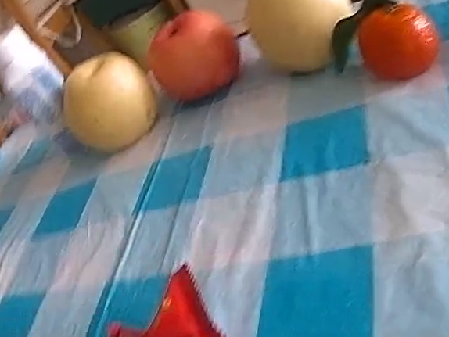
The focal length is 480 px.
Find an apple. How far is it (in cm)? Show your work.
Position in the image: (192, 54)
Opposite edges: (153, 75), (234, 34)
Span in pixels = √((234 − 153)² + (75 − 34)²) = 91 px
Physical span ≈ 7.5 cm
Depth = focal length × physical span / span in pixels = 480 × 7.5 / 91 = 39.6 cm
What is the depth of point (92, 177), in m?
0.403
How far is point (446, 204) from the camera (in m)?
0.214
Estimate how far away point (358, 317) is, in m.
0.201
